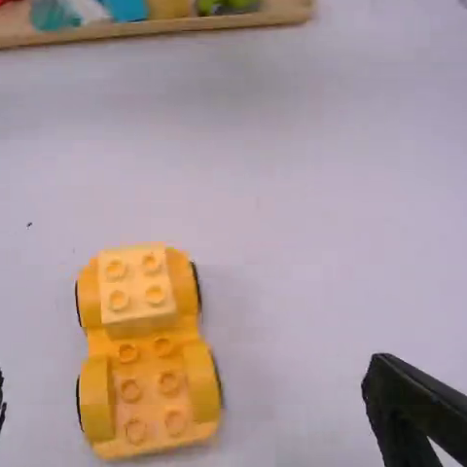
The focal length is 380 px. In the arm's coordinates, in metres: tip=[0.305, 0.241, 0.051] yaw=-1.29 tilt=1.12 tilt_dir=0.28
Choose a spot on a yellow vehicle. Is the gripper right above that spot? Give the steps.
Yellow vehicle: at (148, 380)
Where the gripper would land: (185, 438)
Gap right in the picture ~ -0.015 m
Gap up in the picture ~ 0.022 m
Picture right, in the arm's axes = (cos(yaw), sin(yaw)) = (cos(-1.29), sin(-1.29)) = (0.277, -0.961)
Picture up, in the arm's axes = (-sin(yaw), cos(yaw)) = (0.961, 0.277)
Move = gap right * picture right + gap up * picture up = -0.015 * (0.277, -0.961) + 0.022 * (0.961, 0.277) = (0.017, 0.021) m
Target = tip + move = (0.305, 0.241) + (0.017, 0.021) = (0.322, 0.262) m
Length of the move = sqrt(0.017**2 + 0.021**2) = 0.027 m
Lined up (within 0.02 m)? 0.027 >= 0.02, so no
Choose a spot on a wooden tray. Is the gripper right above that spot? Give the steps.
Wooden tray: at (115, 32)
Where the gripper would land: (185, 438)
Gap right in the picture ~ -0.069 m
Gap up in the picture ~ 0.359 m
Picture right, in the arm's axes = (cos(yaw), sin(yaw)) = (cos(-1.29), sin(-1.29)) = (0.277, -0.961)
Picture up, in the arm's axes = (-sin(yaw), cos(yaw)) = (0.961, 0.277)
Move = gap right * picture right + gap up * picture up = -0.069 * (0.277, -0.961) + 0.359 * (0.961, 0.277) = (0.326, 0.166) m
Target = tip + move = (0.305, 0.241) + (0.326, 0.166) = (0.631, 0.407) m
Length of the move = sqrt(0.326**2 + 0.166**2) = 0.366 m
Lined up (within 0.02 m)? 0.366 >= 0.02, so no
